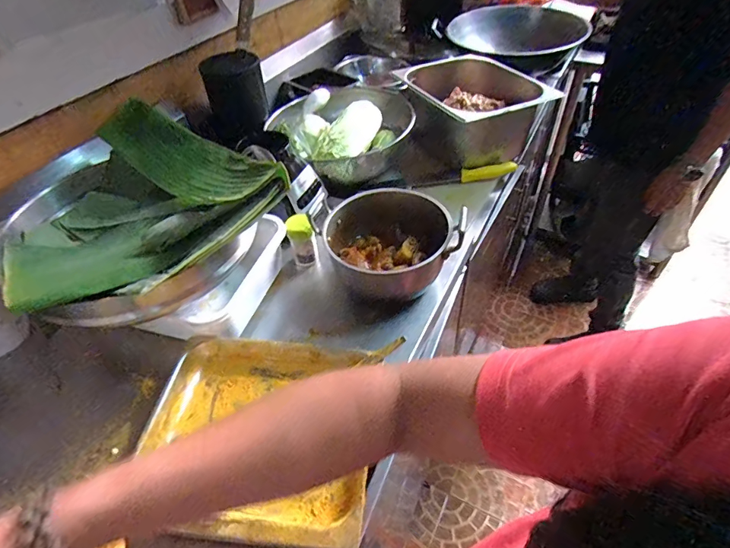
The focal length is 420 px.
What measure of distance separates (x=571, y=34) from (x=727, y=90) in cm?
55.6

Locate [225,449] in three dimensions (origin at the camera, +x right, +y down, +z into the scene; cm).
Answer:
(-8.1, 10.2, 24.6)

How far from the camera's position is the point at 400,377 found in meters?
0.29

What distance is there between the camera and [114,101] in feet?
2.76

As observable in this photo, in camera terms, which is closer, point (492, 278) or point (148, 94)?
point (148, 94)

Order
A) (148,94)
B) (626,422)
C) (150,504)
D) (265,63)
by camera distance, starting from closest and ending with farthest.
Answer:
(626,422) < (150,504) < (148,94) < (265,63)

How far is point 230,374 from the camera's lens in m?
0.60

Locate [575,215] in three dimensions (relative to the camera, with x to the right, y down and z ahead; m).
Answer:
(0.987, -0.277, 1.994)

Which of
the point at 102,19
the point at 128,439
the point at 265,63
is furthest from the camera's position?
the point at 265,63

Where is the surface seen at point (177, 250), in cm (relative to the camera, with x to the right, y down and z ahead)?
(-25.1, -3.2, 57.0)

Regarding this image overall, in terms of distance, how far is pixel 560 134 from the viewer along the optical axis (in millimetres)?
1589

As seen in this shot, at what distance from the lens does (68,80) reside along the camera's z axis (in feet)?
2.51

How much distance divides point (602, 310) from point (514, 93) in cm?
96.4

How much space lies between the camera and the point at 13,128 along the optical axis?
0.71m

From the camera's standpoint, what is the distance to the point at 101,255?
59.1 centimetres

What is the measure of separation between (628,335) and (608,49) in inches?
55.87

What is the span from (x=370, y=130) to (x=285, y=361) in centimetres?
56.7

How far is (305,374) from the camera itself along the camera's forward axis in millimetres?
590

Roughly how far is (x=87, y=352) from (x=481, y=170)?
2.683 ft

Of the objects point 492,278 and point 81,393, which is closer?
point 81,393

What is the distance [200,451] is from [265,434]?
36 mm

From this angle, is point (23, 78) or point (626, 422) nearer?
point (626, 422)

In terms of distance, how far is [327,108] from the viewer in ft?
3.55
